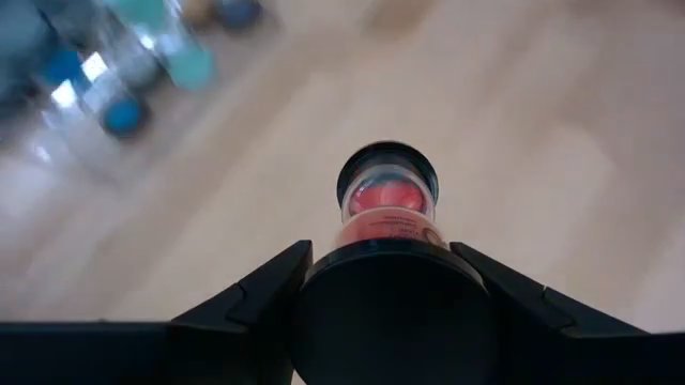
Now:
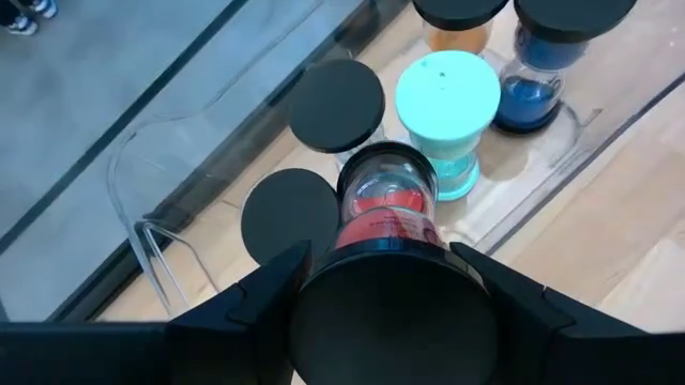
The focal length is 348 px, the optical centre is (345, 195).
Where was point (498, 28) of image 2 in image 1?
out of view
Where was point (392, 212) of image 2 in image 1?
moved
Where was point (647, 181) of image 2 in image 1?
[307, 44]
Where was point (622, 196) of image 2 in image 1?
[293, 54]
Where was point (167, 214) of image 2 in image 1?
out of view
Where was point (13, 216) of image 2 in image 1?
out of view
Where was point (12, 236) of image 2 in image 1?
out of view
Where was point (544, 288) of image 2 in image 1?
on the gripper
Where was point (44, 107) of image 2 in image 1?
out of view
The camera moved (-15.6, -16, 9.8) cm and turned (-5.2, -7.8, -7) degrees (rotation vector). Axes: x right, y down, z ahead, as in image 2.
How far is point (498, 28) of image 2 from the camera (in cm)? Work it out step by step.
In image 1: out of view, so can't triangulate
Estimated depth ≈ 26.1 cm
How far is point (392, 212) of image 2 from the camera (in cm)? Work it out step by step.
In image 1: it moved, so can't triangulate
Estimated depth ≈ 9.6 cm
